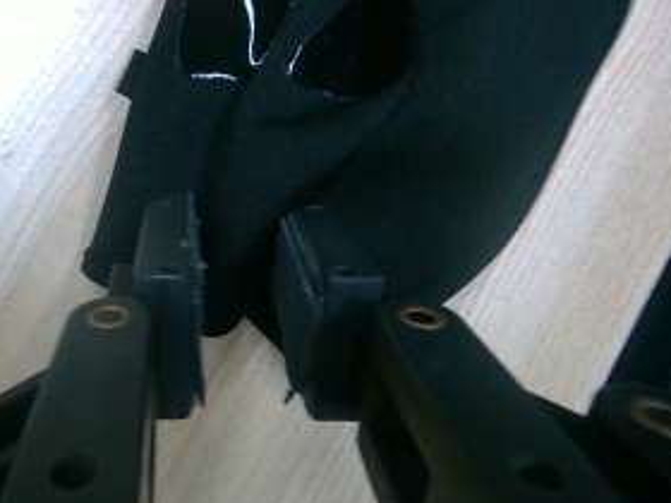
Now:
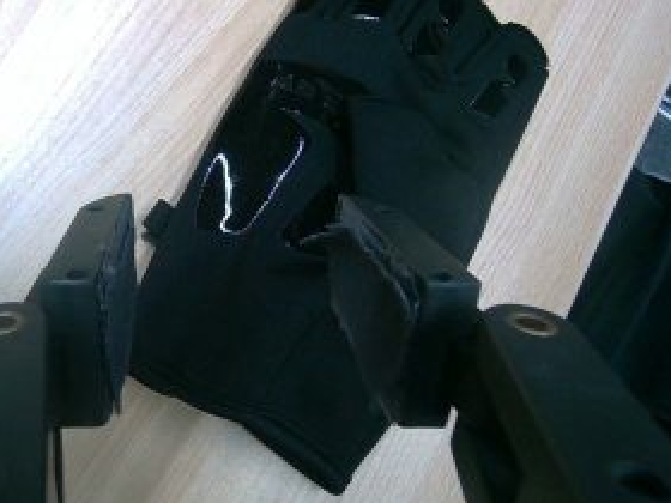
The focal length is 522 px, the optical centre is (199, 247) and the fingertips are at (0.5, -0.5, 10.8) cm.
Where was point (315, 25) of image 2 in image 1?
out of view
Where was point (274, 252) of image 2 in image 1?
[277, 99]
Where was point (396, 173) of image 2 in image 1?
out of view
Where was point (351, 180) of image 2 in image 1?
out of view
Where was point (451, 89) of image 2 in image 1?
out of view
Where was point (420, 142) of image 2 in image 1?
out of view
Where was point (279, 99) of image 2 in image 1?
out of view
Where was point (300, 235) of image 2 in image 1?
[317, 71]
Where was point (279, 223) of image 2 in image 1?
[292, 56]
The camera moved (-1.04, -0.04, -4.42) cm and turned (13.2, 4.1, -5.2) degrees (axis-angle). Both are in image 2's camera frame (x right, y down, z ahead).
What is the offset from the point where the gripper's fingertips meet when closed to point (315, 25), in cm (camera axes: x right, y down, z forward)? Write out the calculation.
Same point in image 1: out of view, so can't triangulate
Depth by eye ≈ 18.2 cm
Right of the camera = (x − centre x) × depth / focal length = (315 − 199) × 18.2 / 522 = 4.0 cm
Down from the camera = (y − centre y) × depth / focal length = (25 − 247) × 18.2 / 522 = -7.7 cm
Offset = (right, down, depth) − fingertips = (4.0, -7.7, 18.2) − (0.5, -0.5, 10.8) = (3.5, -7.2, 7.4) cm
Between the fingers? no
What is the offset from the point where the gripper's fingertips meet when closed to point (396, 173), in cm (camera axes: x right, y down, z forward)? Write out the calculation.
Same point in image 1: out of view, so can't triangulate
Depth by eye ≈ 16.9 cm
Right of the camera = (x − centre x) × depth / focal length = (396 − 199) × 16.9 / 522 = 6.4 cm
Down from the camera = (y − centre y) × depth / focal length = (173 − 247) × 16.9 / 522 = -2.4 cm
Offset = (right, down, depth) − fingertips = (6.4, -2.4, 16.9) − (0.5, -0.5, 10.8) = (5.9, -1.9, 6.1) cm
Between the fingers? no
